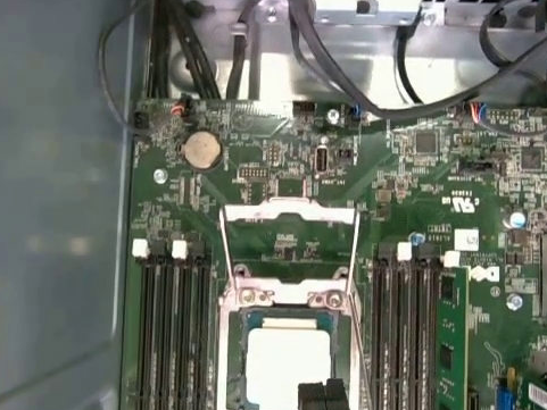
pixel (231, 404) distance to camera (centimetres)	24
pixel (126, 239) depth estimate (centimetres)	25
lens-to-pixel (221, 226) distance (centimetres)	24
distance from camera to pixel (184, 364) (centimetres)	24
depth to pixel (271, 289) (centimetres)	24
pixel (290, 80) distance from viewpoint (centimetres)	27
